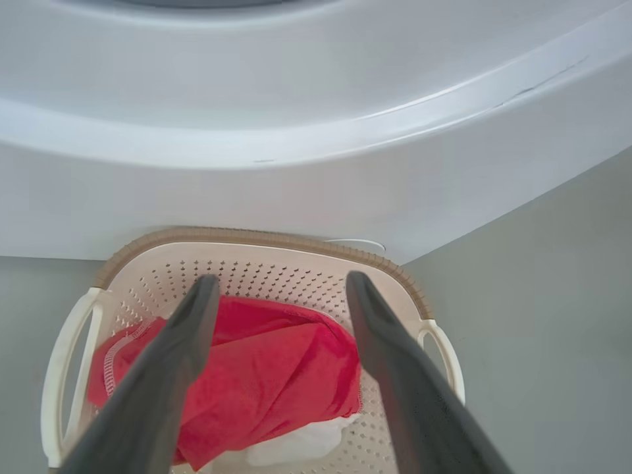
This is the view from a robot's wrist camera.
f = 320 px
How distant is the spot at pixel <41, 20> from the spot at pixel <143, 78>? In inches, please.
1.9
The spot at pixel <140, 107> closer than 4 in to the lens? Yes or no?
No
What's the distance between the spot at pixel <557, 50> and the spot at pixel <52, 26>? In inches, please.
9.4
Which of these two is further from the camera: the spot at pixel <41, 20>, the spot at pixel <143, 78>?
spot at pixel <143, 78>
Camera distance of the spot at pixel <52, 26>? In inches, please.
5.2
What's the range from the camera to the spot at pixel <174, 71>? In inches, please.
6.5
